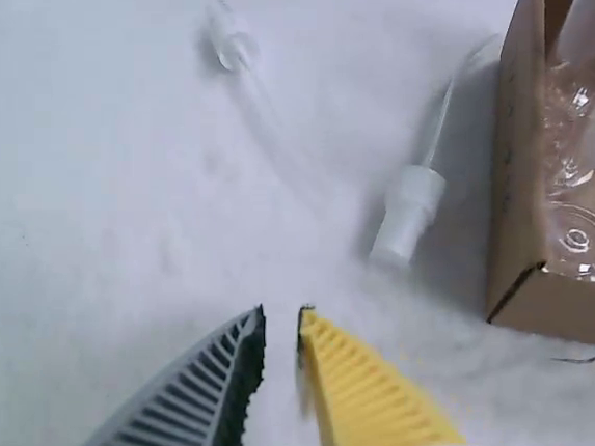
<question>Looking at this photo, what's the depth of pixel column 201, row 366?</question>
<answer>103 millimeters</answer>
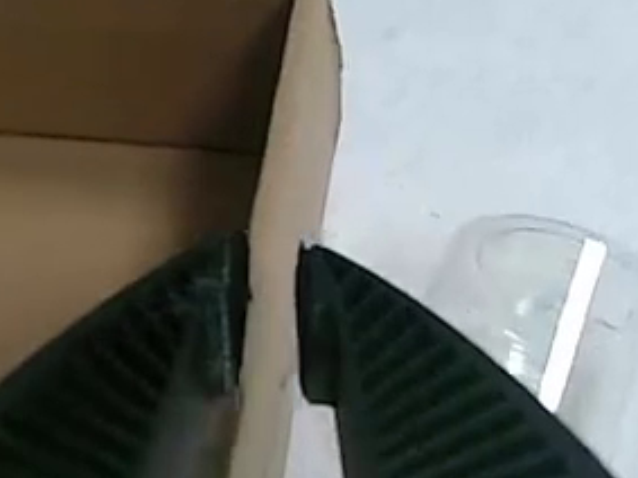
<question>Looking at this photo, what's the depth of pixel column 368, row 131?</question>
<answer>243 millimeters</answer>
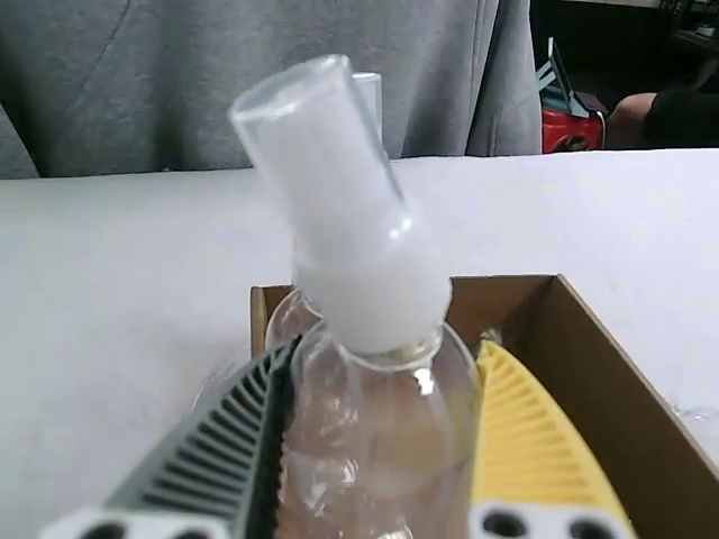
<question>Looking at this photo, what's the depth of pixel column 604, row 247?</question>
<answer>443 millimeters</answer>
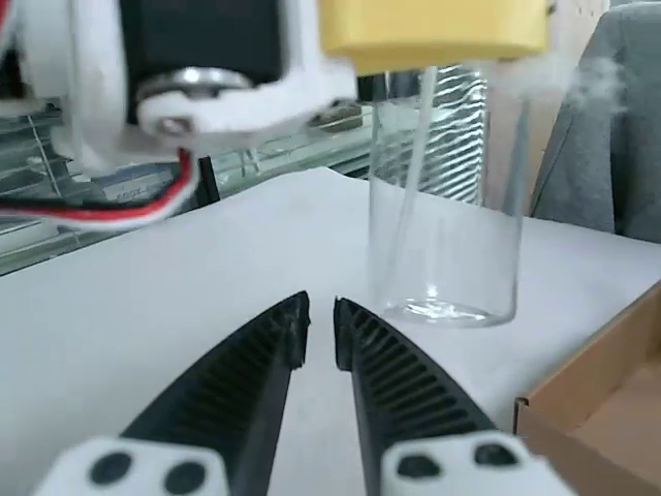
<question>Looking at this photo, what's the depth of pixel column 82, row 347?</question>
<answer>373 millimeters</answer>
